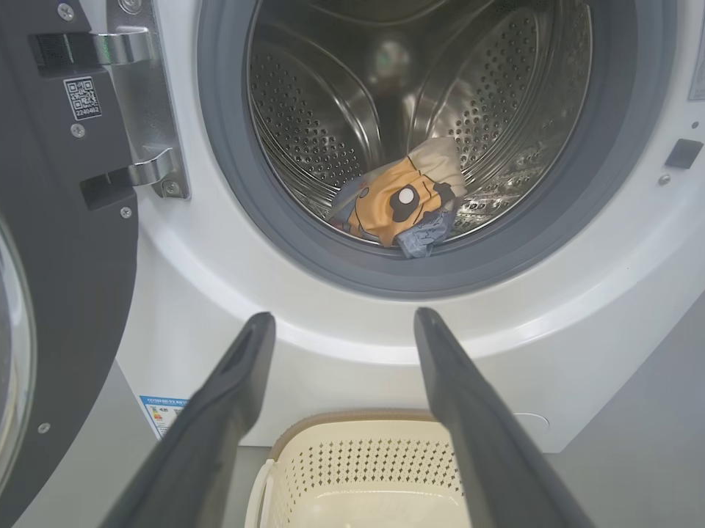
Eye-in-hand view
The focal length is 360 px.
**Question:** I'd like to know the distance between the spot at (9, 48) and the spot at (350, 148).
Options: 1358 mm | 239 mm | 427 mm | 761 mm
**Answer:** 427 mm

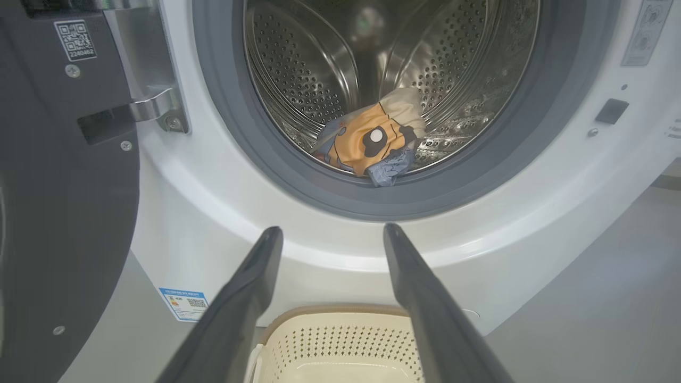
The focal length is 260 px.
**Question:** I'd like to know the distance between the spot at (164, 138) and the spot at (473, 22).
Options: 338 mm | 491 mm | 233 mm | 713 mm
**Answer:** 491 mm

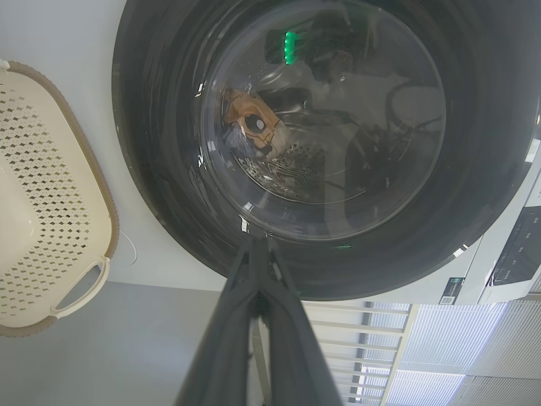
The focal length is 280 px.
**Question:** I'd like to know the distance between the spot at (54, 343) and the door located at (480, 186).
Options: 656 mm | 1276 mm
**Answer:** 656 mm

